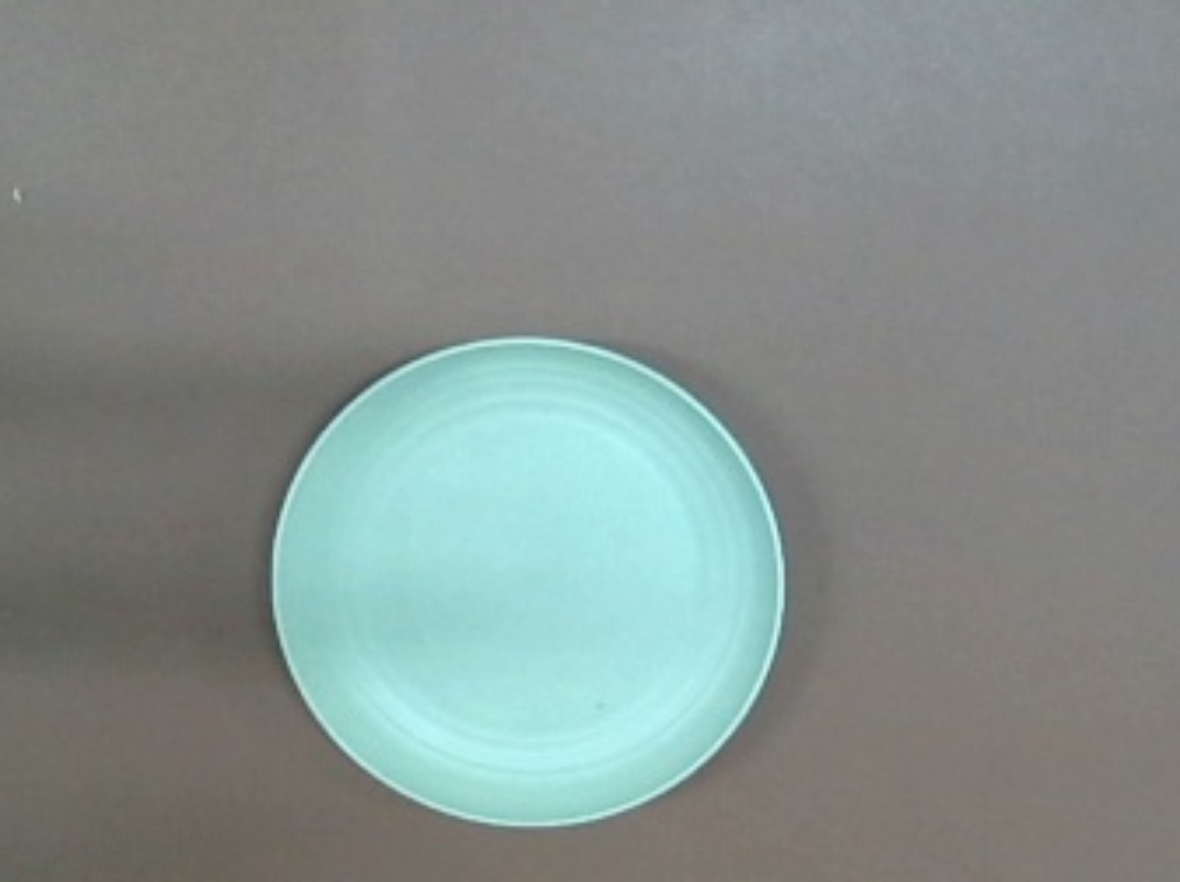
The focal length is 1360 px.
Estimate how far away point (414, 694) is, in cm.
61.9
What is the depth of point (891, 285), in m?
0.585
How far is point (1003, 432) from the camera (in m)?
0.601
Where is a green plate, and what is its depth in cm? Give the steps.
Position in the image: (533, 586)
Edge pixels: (271, 584), (786, 584)
Size in the image = 786 − 271 = 515 px
True size ≈ 22.6 cm
Depth = focal length × true size ÷ size in the image = 1360 × 22.6 ÷ 515 = 59.7 cm
